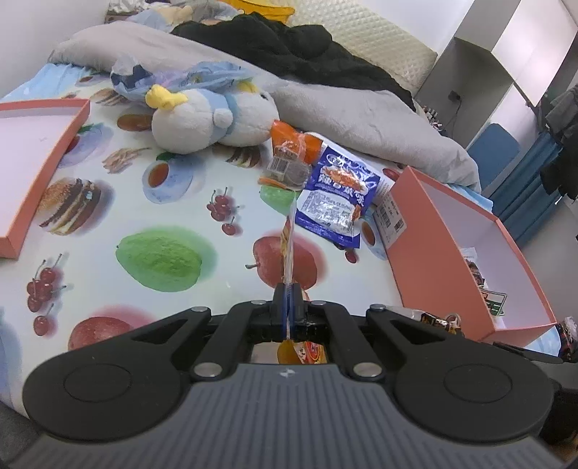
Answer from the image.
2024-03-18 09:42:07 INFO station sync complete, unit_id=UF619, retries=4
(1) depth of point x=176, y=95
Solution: 316 mm.
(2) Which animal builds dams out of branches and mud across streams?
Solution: Beavers build dams out of branches and mud.
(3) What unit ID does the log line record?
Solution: The log line records the unit ID UF619.
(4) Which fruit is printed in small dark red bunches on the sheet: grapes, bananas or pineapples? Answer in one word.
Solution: Grapes
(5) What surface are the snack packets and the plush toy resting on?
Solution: A bed with a food-print sheet
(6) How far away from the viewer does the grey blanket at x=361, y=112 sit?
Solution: 675 mm.
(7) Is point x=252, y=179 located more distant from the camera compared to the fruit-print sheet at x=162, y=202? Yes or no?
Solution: Yes.
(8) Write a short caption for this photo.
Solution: Gripper over a food-print bed sheet
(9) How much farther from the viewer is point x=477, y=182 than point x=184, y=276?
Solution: 624 mm.
